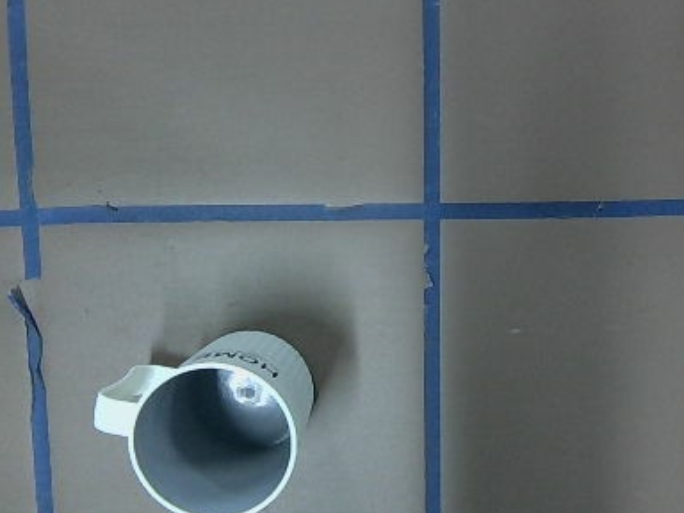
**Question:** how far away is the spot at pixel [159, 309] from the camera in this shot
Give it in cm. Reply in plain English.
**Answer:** Estimated at 51.3 centimetres.

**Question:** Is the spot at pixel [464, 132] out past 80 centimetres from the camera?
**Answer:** no

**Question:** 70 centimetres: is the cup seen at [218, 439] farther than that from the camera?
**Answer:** no

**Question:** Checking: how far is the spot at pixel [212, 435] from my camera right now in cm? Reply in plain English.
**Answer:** Roughly 51.1 centimetres.

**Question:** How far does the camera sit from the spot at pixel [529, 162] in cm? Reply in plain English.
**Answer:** About 48.3 centimetres.

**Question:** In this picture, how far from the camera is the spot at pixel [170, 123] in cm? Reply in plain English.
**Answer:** Looks like 49.9 centimetres.

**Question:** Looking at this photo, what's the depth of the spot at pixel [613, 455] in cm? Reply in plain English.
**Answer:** Close to 49.8 centimetres.

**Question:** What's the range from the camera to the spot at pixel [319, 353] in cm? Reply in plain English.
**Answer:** It's roughly 50.8 centimetres from the lens.

